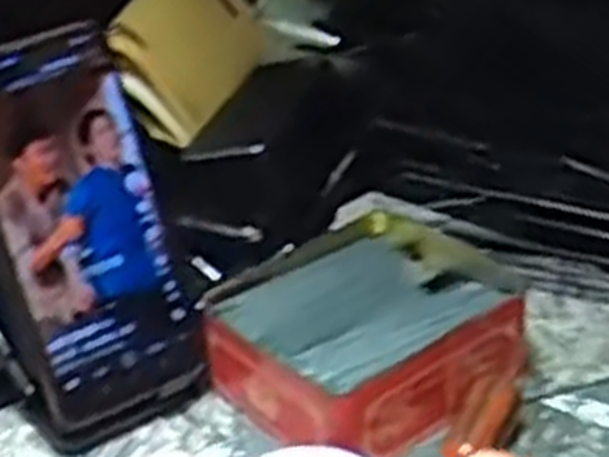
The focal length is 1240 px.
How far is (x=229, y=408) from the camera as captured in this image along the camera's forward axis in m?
0.581

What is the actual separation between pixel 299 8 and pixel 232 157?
0.249m

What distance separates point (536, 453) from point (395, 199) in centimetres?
20.9

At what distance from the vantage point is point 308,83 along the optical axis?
76.2 centimetres

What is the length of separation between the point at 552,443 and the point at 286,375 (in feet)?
0.389

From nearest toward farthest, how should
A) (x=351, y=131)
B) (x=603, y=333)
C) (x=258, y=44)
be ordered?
(x=603, y=333) < (x=351, y=131) < (x=258, y=44)

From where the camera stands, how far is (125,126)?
0.554 metres

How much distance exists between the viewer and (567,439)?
0.554 m

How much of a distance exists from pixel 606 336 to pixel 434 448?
0.122 metres

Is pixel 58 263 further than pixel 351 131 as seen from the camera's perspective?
No

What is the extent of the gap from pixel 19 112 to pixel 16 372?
0.410 ft

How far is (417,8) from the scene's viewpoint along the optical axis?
2.545 feet

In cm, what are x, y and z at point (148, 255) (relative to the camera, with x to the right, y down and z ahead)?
(-7.1, 1.2, 56.4)

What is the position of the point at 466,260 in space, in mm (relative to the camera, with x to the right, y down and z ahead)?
(78, 15, 615)

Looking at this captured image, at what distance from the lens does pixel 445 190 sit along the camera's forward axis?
665 millimetres

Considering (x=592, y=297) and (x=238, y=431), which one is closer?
(x=238, y=431)

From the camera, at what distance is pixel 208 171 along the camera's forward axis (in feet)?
2.190

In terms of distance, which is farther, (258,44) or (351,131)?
(258,44)

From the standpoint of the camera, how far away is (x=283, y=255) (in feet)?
1.995

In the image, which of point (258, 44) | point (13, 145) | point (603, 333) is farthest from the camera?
point (258, 44)

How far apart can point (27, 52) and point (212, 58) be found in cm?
25.9

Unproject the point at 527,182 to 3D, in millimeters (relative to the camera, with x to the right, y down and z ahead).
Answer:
(113, -24, 652)

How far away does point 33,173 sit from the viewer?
1.758 feet
